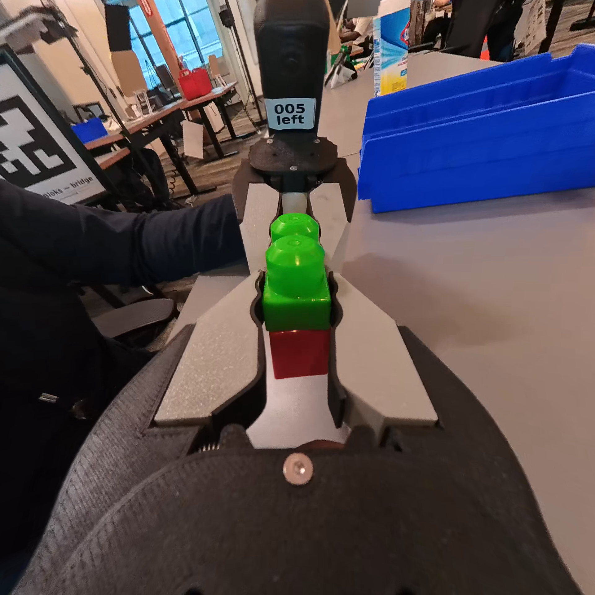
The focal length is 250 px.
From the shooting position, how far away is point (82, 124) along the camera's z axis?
1675 millimetres

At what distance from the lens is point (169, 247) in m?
0.361

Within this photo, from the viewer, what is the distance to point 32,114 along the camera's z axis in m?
0.554

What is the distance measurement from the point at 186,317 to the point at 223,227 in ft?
0.404

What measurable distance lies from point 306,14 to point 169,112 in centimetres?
286.2

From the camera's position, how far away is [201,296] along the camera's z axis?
0.339 metres

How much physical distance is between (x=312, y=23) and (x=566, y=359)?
274 mm

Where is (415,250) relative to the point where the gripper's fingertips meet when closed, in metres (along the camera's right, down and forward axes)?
(0.140, -0.041, 0.143)

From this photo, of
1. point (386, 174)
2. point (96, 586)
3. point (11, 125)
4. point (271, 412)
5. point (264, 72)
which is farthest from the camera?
point (11, 125)

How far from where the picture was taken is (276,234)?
13.1 cm

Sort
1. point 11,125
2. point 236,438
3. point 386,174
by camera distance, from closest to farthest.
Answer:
point 236,438 → point 386,174 → point 11,125

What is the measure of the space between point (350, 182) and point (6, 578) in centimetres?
50.7

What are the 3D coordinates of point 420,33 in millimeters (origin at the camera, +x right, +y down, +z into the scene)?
(2038, -4383, 4152)

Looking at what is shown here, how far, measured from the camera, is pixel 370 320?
0.096m

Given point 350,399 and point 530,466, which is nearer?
point 350,399

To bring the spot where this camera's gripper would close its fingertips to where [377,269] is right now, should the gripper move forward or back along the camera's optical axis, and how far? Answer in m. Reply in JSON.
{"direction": "forward", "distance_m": 0.137}

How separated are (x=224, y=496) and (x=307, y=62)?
0.729 feet

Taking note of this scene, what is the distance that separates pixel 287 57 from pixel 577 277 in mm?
293

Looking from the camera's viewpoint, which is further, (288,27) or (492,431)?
(288,27)

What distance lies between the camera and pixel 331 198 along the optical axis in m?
0.188

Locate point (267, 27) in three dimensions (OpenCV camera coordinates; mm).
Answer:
(-17, -153, 142)

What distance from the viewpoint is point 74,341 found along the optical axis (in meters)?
0.333

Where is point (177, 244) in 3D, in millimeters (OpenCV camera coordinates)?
(-171, -75, 356)

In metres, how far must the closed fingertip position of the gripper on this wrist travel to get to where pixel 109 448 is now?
0.116

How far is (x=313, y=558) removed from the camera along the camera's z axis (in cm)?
3.9

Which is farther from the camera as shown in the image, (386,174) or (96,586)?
(386,174)

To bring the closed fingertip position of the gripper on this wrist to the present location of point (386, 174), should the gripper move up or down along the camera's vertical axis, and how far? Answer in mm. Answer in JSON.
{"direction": "up", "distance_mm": 142}
